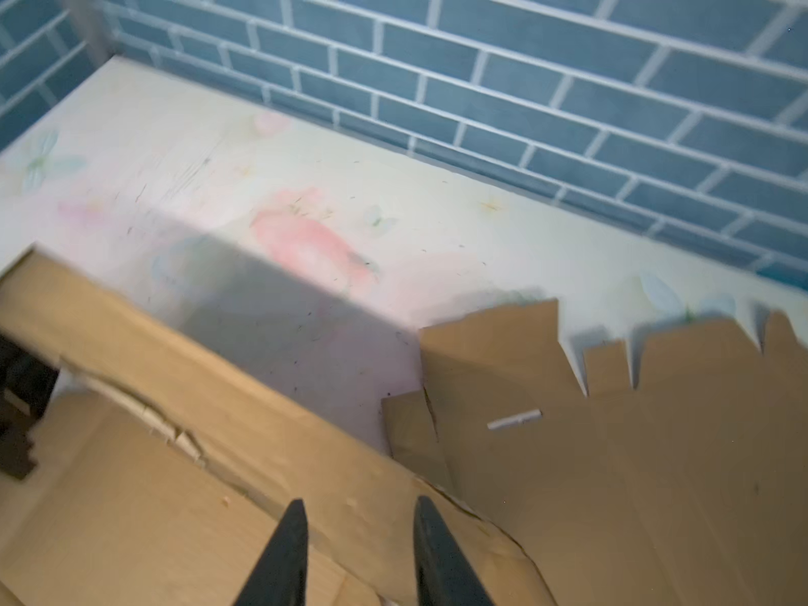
The camera's distance to the cardboard at pixel x=267, y=446 comes out to 18.3cm.
Seen from the wrist camera, the cardboard at pixel x=267, y=446 is offset from the fingertips by 4.5cm left.
